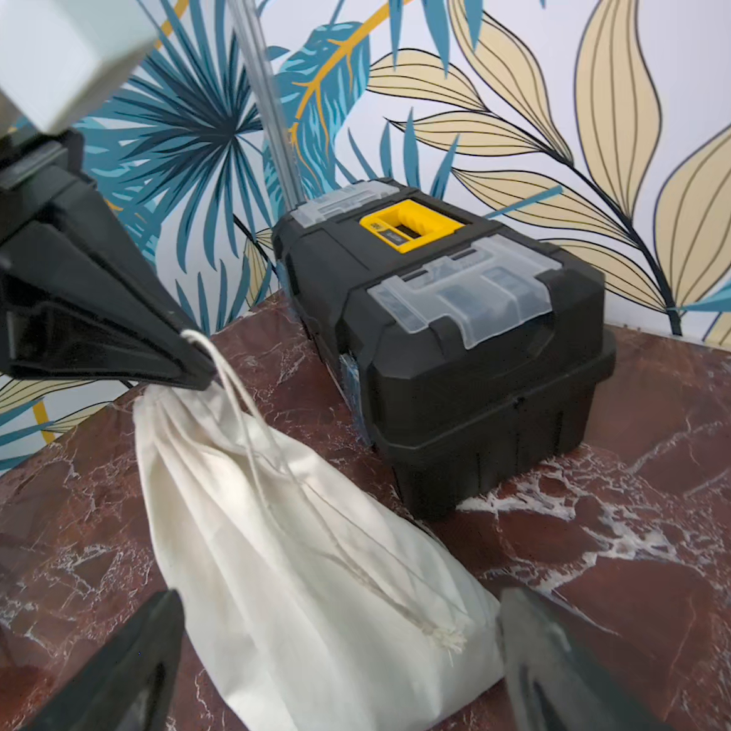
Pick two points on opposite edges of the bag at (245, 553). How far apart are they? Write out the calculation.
Physical span: about 19.3 cm
Edges: (137, 458), (438, 721)
Span in the image = sqrt((438 - 137)^2 + (721 - 458)^2) = 400 px
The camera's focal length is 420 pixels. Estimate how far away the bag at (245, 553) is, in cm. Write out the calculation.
Distance from the camera = focal length * physical span / span in the image = 420 * 19.3 / 400 = 20.3 cm
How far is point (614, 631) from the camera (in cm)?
29.5
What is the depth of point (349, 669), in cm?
19.6
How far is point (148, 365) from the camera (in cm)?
17.5
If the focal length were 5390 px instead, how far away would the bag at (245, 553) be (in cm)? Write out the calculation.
Distance from the camera = focal length * physical span / span in the image = 5390 * 19.3 / 400 = 260.1 cm
